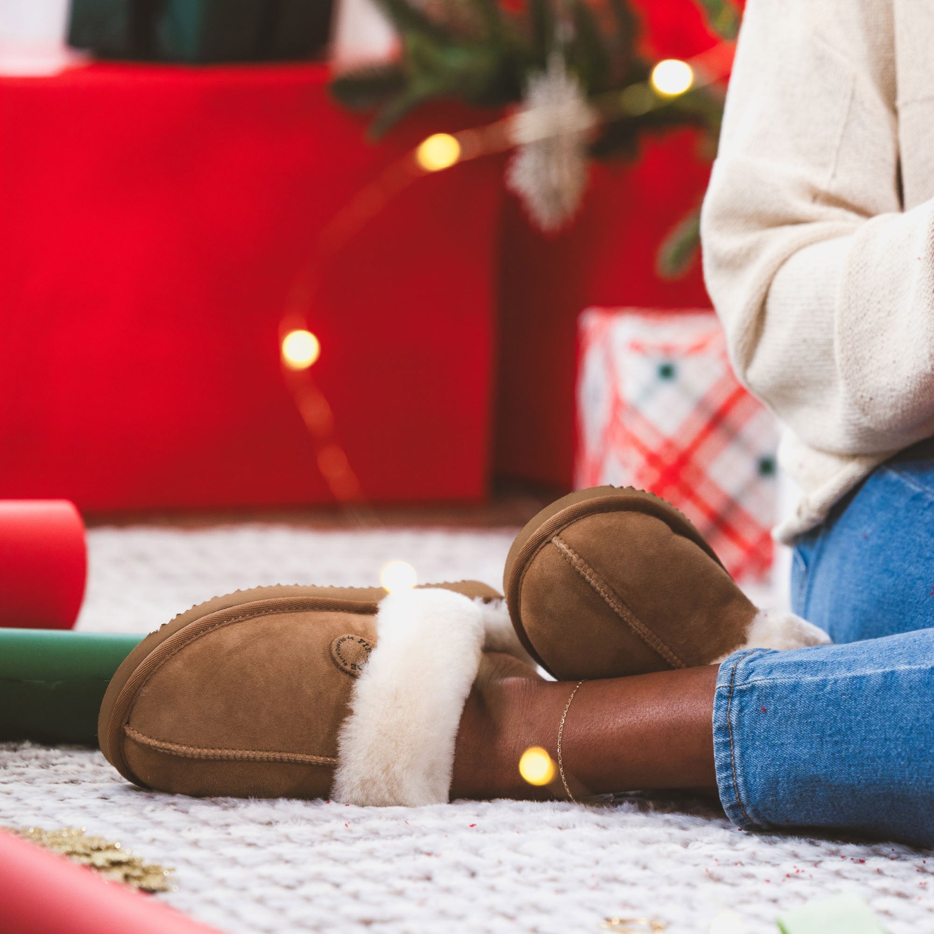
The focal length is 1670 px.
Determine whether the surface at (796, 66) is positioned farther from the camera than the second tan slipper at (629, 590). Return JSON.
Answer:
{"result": true}
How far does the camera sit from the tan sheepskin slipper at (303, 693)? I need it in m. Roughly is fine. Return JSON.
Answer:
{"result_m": 0.91}
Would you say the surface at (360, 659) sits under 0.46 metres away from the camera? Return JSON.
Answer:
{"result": false}
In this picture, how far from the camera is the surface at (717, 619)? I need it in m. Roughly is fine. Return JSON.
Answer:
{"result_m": 0.93}
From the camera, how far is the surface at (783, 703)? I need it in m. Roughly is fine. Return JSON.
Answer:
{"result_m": 0.85}
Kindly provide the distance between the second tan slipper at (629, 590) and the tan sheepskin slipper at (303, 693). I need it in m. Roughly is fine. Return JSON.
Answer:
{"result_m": 0.19}
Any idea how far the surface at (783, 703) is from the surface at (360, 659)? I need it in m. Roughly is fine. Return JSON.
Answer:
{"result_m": 0.23}
